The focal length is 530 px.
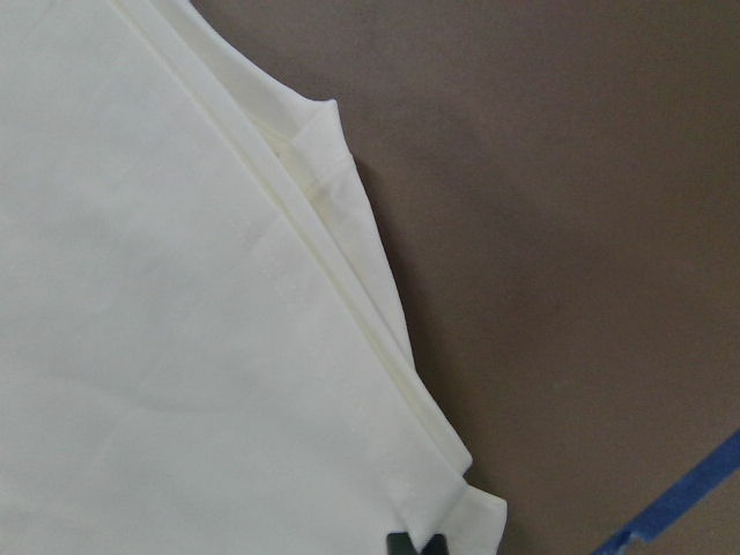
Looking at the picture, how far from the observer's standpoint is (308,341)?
20.3 centimetres

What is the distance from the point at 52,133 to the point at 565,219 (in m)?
0.234

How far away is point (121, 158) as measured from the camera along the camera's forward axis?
24.3cm

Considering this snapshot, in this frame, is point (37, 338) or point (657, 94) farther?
point (37, 338)

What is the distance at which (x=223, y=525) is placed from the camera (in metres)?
0.224

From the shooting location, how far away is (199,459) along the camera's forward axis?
22.7 cm

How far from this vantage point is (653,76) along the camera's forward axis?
0.202 m

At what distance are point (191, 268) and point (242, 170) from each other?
0.047 metres

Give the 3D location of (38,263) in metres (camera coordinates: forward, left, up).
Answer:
(0.253, 0.158, 0.006)

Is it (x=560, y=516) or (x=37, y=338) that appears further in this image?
(x=37, y=338)

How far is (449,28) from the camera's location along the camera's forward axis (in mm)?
218

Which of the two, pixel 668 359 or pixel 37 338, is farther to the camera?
pixel 37 338

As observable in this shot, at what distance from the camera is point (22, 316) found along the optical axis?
25.5cm

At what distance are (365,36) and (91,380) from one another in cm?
19.5

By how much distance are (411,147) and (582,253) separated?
0.262 feet

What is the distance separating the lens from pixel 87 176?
0.246 meters

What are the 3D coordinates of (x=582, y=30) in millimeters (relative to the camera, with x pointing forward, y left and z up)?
(207, -82, 95)

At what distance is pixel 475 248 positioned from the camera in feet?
0.702

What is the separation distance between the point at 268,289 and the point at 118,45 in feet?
0.448

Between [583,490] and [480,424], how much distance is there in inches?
1.78

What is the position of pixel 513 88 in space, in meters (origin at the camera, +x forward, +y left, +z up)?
(0.212, -0.056, 0.074)
